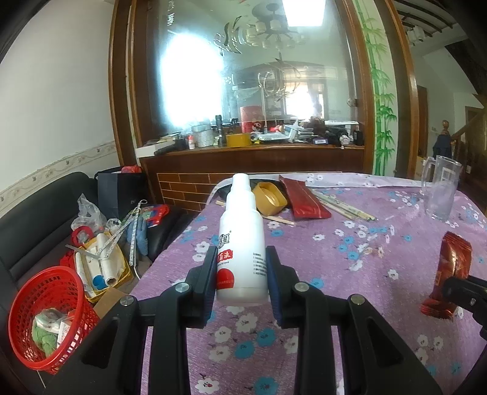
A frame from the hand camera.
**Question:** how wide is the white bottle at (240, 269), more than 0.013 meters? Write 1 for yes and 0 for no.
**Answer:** 1

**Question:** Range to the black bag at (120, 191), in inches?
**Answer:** Around 34.4 inches

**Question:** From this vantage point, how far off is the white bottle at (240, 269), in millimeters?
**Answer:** Around 96 millimeters

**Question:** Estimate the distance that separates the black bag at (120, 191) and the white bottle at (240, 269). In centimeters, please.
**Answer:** Around 103.1 centimeters

